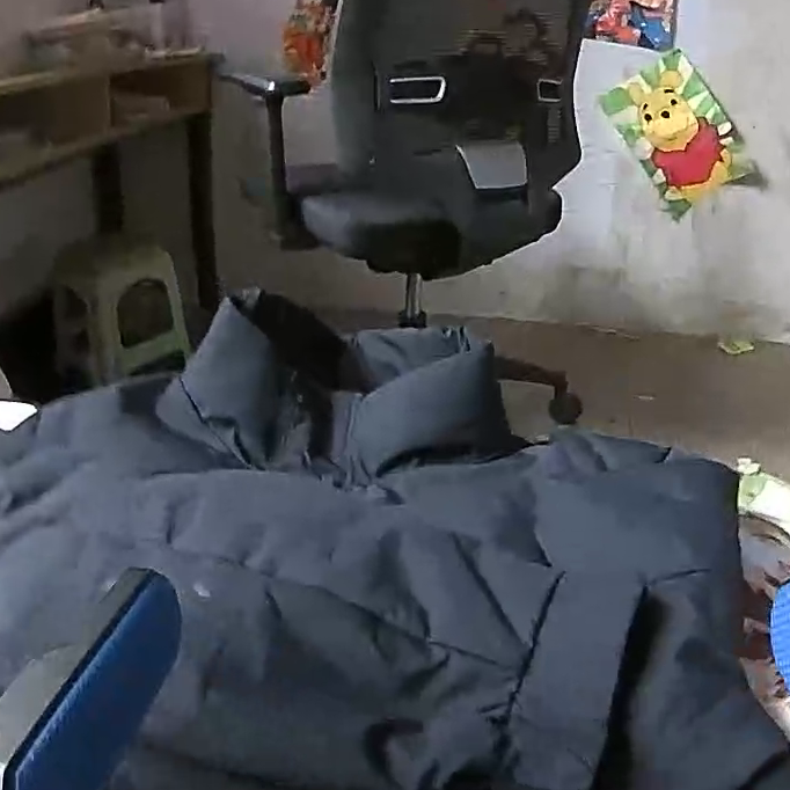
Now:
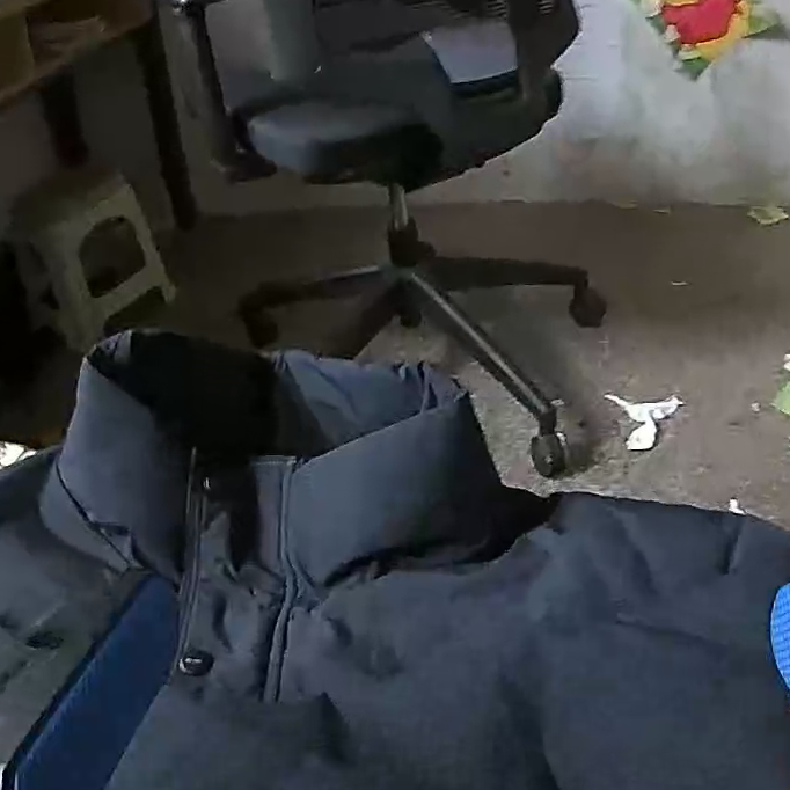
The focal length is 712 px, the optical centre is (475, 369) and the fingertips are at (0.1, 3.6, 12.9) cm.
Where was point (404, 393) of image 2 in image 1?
[447, 345]
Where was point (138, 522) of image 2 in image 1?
[244, 416]
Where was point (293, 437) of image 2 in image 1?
[356, 386]
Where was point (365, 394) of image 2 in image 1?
[417, 349]
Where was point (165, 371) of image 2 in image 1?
[279, 320]
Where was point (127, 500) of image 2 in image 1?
[239, 400]
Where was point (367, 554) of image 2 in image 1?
[410, 450]
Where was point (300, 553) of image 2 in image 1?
[360, 452]
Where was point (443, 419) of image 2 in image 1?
[474, 358]
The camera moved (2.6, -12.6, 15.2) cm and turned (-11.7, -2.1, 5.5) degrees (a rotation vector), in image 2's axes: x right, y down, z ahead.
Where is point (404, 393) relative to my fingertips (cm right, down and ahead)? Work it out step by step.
In image 1: (447, 345)
Lens distortion: small
Without the rotation = (447, 345) rotated by (11.7, 2.1, -5.5) degrees = (463, 198)
Disparity in y = 198 − 393 = -195 px
Pixels from centre = 198 − 369 = -171 px
Depth = (focal length × move down − pixels from centre × move ahead) / disparity = (712 × (-12.6) − (-171) × 15.2) / (-195) = (-8971.2 − (-2599.2)) / (-195) = -6372 / (-195) = 32.7 cm
Right of the camera = (x − centre x) × depth / focal length = (404 − 475) × 32.7 / 712 = -3.3 cm
Down from the camera = (y − centre y) × depth / focal length = (393 − 369) × 32.7 / 712 = 1.1 cm
From the fingertips = (right, down, depth) − fingertips = (-3.3, 1.1, 32.7) − (0.1, 3.6, 12.9) = (-3.4, -2.5, 19.8) cm
Between the fingers? no
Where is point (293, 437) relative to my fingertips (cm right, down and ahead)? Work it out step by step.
In image 1: (356, 386)
Lens distortion: small
Without the rotation = (356, 386) rotated by (11.7, 2.1, -5.5) degrees = (376, 250)
Disparity in y = 250 − 437 = -187 px
Pixels from centre = 250 − 369 = -119 px
Depth = (focal length × move down − pixels from centre × move ahead) / disparity = (712 × (-12.6) − (-119) × 15.2) / (-187) = (-8971.2 − (-1808.8)) / (-187) = -7162.4 / (-187) = 38.3 cm
Right of the camera ≈ -10.0 cm
Down from the camera ≈ 3.7 cm
From the fingertips = (right, down, depth) − fingertips = (-10.0, 3.7, 38.3) − (0.1, 3.6, 12.9) = (-10.1, 0.1, 25.4) cm
Between the fingers? no
